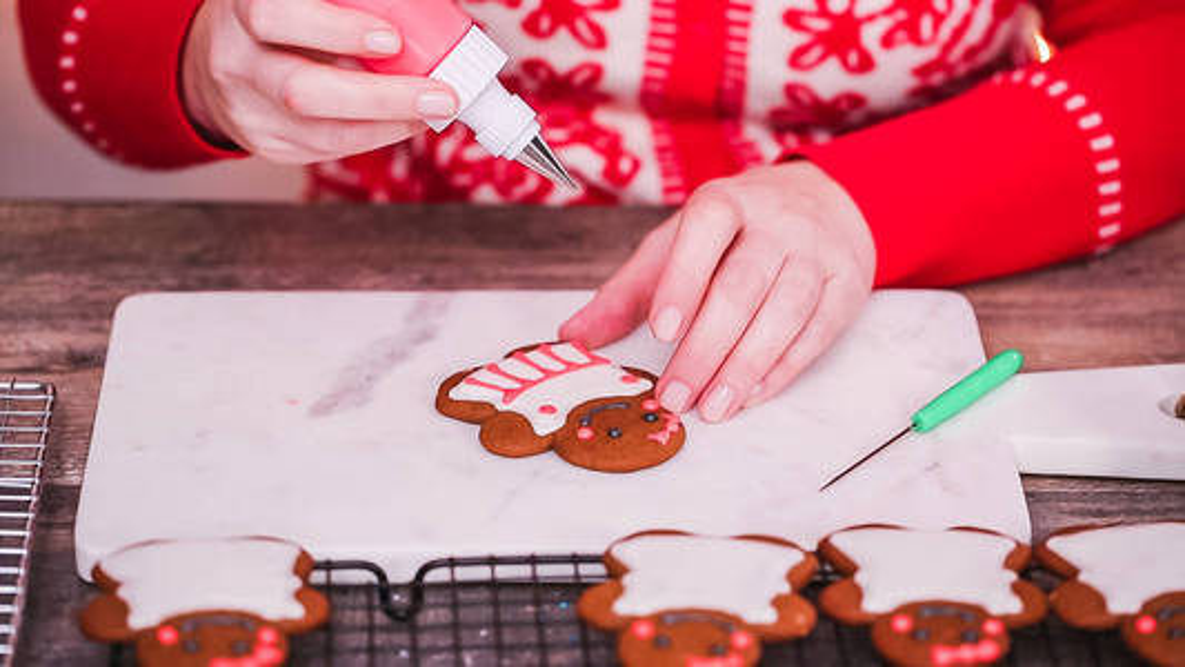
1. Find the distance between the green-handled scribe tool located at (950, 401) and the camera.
828 mm from the camera.
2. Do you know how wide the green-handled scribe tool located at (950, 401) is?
The green-handled scribe tool located at (950, 401): about 10 mm.
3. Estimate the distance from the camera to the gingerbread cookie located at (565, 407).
The camera is 821 mm from the gingerbread cookie located at (565, 407).
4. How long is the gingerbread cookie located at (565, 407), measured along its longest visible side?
That's around 98 mm.
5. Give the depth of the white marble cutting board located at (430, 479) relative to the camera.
That's 788 mm.
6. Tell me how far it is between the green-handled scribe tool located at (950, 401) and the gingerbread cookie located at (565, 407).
It's about 154 mm.
